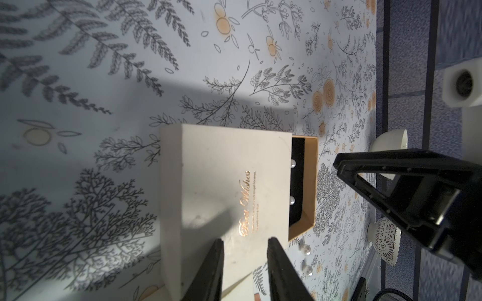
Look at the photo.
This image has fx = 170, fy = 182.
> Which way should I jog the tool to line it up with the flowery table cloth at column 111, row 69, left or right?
The answer is left.
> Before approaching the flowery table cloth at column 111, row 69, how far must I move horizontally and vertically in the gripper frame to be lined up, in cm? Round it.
You'd move 7 cm to the left and 8 cm up.
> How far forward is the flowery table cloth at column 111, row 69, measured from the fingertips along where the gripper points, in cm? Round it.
Roughly 3 cm ahead of the tips.
